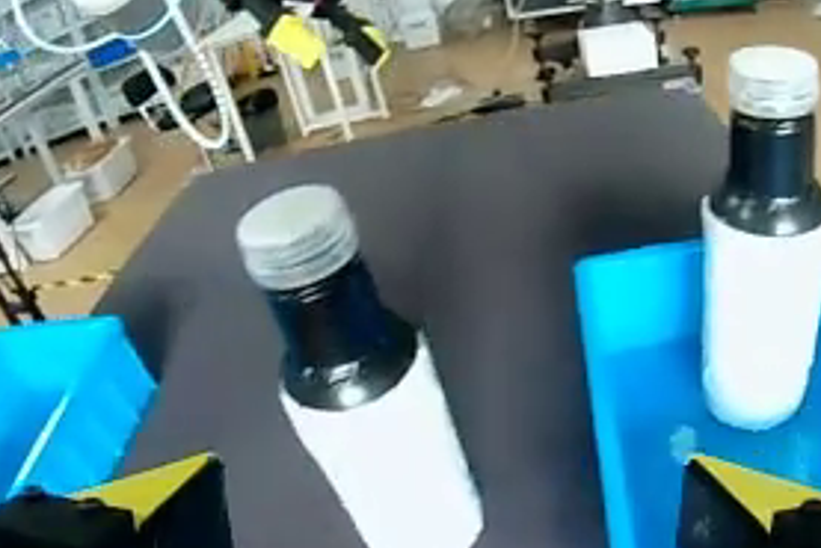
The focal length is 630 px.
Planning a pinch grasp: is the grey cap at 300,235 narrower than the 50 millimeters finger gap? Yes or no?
Yes
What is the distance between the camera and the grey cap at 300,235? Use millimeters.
About 198 millimeters
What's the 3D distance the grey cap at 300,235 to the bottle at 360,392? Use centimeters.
About 6.5 centimeters
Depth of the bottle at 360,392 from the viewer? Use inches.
About 8.9 inches
